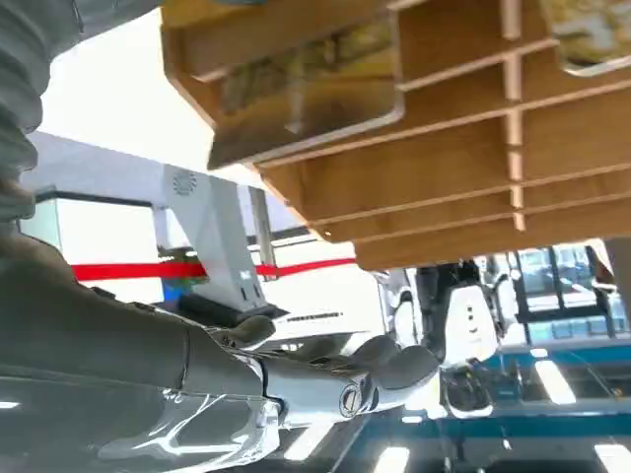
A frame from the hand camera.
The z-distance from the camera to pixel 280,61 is 0.126 m.
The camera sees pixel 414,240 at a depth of 0.253 m.
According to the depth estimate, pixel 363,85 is 0.108 m from the camera.
